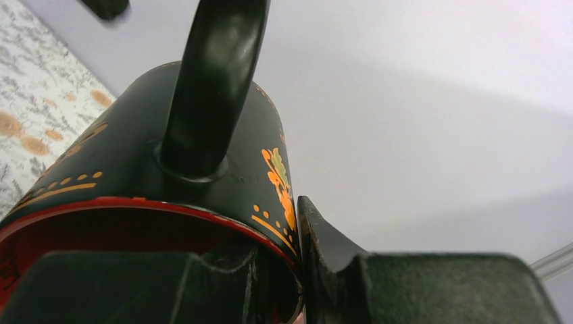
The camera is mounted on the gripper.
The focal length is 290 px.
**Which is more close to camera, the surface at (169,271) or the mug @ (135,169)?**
surface at (169,271)

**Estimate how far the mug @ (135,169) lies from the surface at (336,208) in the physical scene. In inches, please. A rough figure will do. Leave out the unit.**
24

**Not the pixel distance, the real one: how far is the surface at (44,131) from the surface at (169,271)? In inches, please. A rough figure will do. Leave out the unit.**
19

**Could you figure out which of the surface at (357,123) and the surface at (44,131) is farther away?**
surface at (357,123)

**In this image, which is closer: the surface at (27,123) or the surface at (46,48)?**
surface at (27,123)

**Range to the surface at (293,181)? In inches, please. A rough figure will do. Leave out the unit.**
25

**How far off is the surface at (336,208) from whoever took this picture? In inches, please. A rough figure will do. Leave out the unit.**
26

